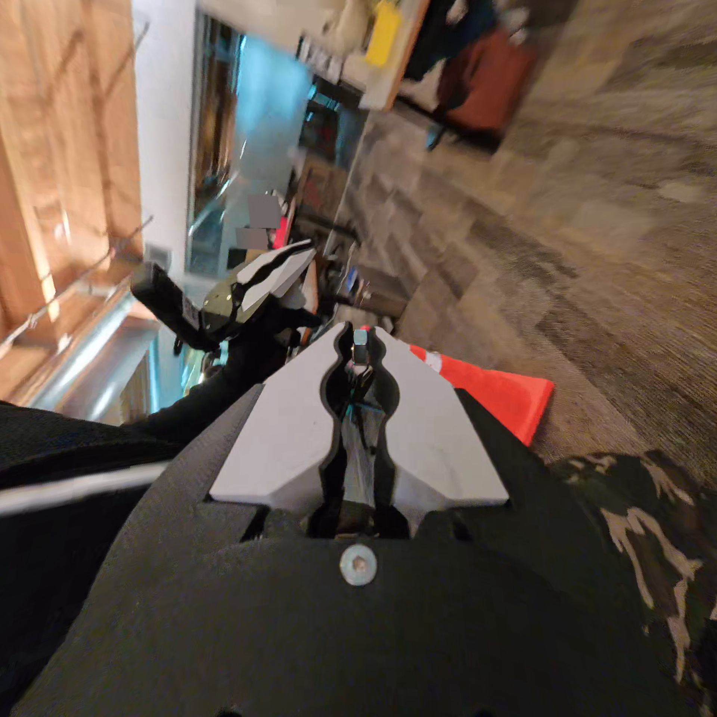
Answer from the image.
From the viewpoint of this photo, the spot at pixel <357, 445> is 2.547 metres away.
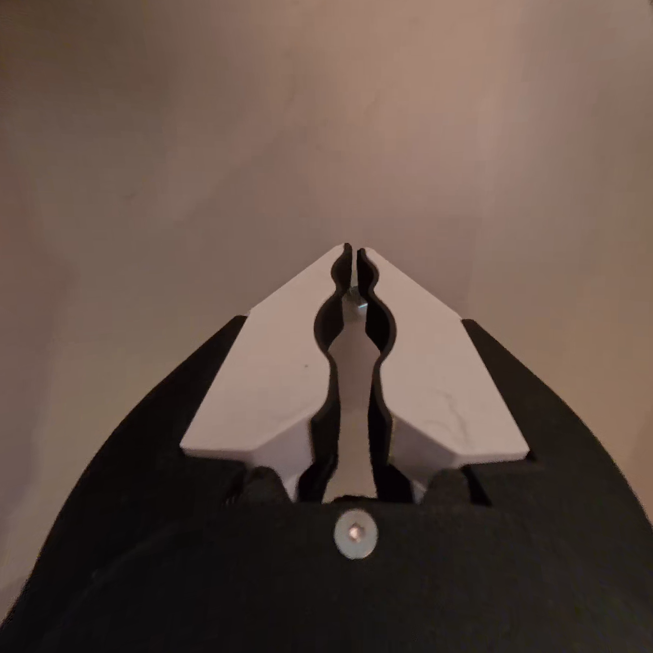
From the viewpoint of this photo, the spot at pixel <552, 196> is 0.160 metres away.
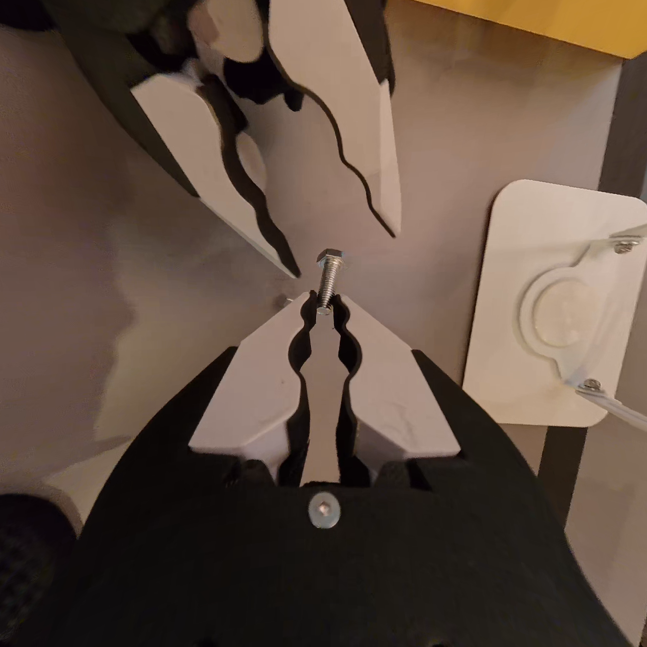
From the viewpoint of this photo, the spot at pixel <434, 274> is 0.248 metres away.
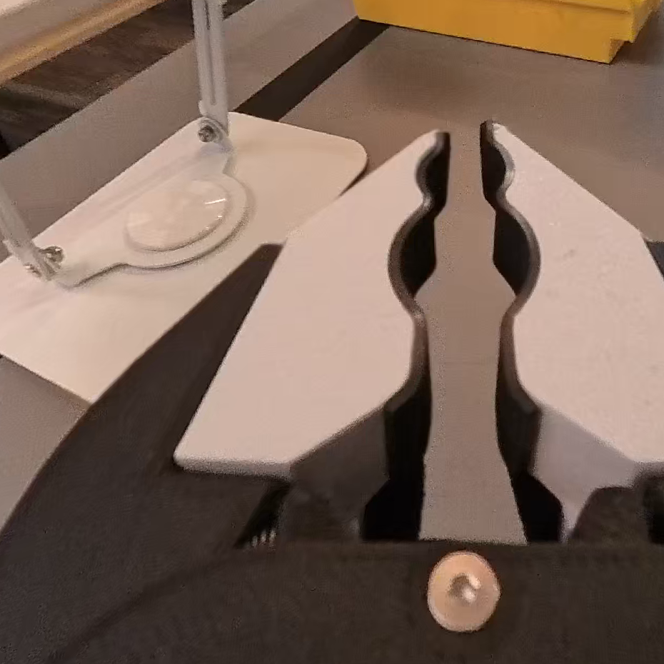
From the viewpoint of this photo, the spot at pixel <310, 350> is 0.082 metres away.
